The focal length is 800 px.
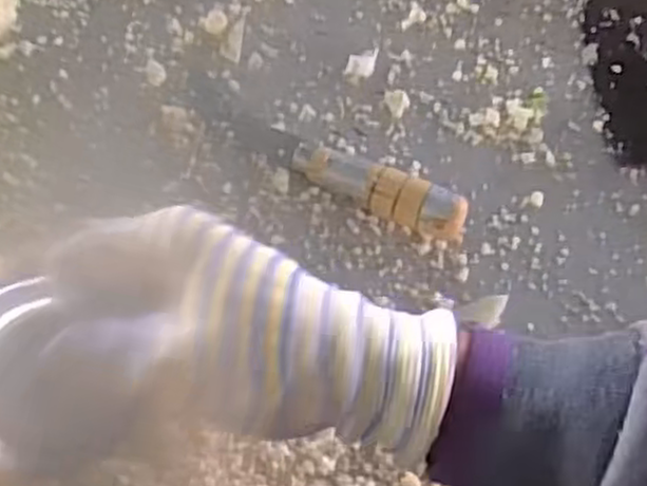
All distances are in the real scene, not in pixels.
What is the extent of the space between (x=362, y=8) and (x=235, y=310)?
0.31m

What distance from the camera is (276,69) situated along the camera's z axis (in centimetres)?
47.1

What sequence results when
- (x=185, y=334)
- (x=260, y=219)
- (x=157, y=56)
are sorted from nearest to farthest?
1. (x=185, y=334)
2. (x=260, y=219)
3. (x=157, y=56)

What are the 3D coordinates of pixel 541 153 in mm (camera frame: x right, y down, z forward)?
(123, -50, 455)

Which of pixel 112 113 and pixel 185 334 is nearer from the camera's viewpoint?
pixel 185 334

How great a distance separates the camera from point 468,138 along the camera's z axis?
1.507 ft

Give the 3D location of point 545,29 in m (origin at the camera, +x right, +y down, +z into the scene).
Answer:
(0.137, -0.132, 0.500)

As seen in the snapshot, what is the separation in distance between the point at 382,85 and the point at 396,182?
87 mm

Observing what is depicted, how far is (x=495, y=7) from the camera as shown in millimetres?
505

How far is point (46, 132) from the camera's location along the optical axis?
443 millimetres

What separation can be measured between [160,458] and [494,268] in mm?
194

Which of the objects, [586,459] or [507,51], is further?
[507,51]

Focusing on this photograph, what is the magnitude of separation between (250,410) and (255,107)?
25.7cm

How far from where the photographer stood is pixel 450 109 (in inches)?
18.35

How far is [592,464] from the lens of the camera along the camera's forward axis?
9.21 inches

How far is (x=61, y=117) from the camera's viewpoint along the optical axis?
0.45 metres

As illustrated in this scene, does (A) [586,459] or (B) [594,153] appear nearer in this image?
(A) [586,459]

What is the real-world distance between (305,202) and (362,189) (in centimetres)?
3.5

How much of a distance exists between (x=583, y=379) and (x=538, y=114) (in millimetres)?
259

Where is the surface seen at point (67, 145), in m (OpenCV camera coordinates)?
(-0.143, -0.054, 0.441)

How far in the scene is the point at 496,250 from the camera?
0.43 m

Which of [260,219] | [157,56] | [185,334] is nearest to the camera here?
[185,334]

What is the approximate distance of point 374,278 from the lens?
0.42 m
